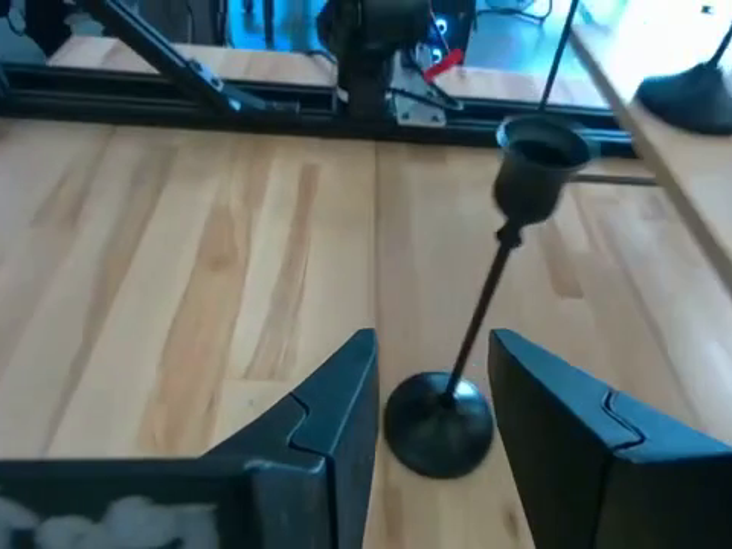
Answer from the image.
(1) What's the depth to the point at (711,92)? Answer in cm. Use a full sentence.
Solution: From the lens, the point at (711,92) is about 28.4 centimetres away.
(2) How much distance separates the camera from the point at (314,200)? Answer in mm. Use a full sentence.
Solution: The point at (314,200) lies at roughly 447 millimetres from the camera.
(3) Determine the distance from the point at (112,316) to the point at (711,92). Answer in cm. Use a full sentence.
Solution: The point at (112,316) and the point at (711,92) sit about 41.3 centimetres from each other.
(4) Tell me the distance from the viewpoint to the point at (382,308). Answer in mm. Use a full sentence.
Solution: Along the camera's viewing axis, the point at (382,308) is 369 millimetres out.
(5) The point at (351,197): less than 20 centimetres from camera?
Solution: Nope
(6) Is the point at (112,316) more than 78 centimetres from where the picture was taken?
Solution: Nope
